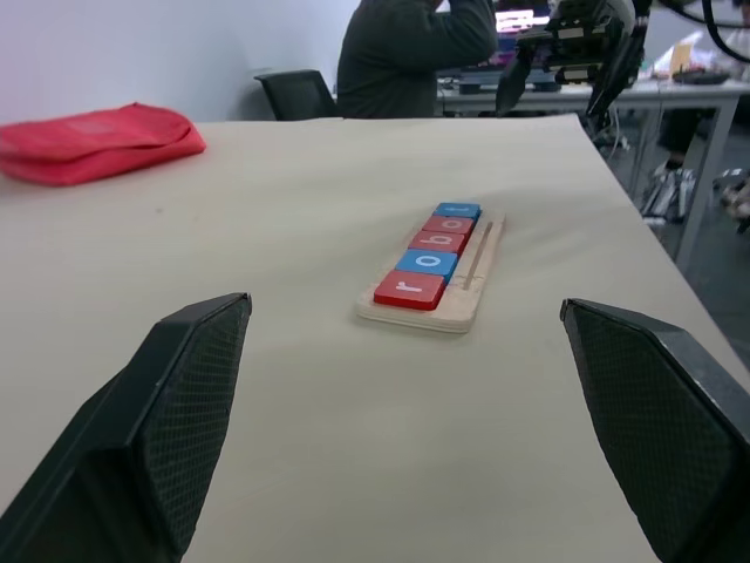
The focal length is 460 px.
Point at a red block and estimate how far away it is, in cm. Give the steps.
Location: (407, 290)
Opposite edges: (378, 286), (441, 294)
Size in the image = sqrt((441 - 378)**2 + (294 - 286)**2) = 64 px
Real size ~ 3.0 cm
Depth = focal length * real size / size in the image = 460 * 3.0 / 64 = 21.6 cm
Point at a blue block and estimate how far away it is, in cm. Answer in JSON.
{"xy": [434, 263], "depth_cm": 24.1}
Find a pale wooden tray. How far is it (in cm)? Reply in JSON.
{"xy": [454, 316], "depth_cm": 20.5}
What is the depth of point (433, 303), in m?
0.208
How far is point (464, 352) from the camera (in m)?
0.196
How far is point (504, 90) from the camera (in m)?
0.375
